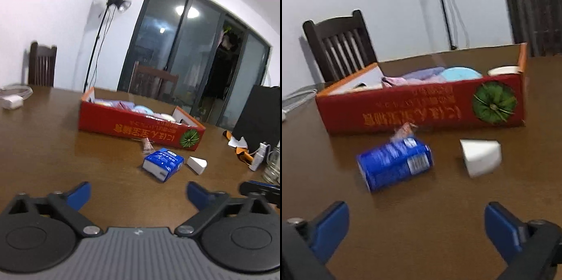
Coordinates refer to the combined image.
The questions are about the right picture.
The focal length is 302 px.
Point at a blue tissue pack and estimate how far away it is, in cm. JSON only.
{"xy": [395, 164], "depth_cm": 30.8}
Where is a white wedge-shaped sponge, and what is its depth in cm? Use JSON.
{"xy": [481, 156], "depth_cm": 29.5}
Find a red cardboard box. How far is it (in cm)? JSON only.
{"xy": [417, 109], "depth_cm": 41.0}
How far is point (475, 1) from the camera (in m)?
1.850
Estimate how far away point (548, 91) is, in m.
0.466
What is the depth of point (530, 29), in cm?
134.7
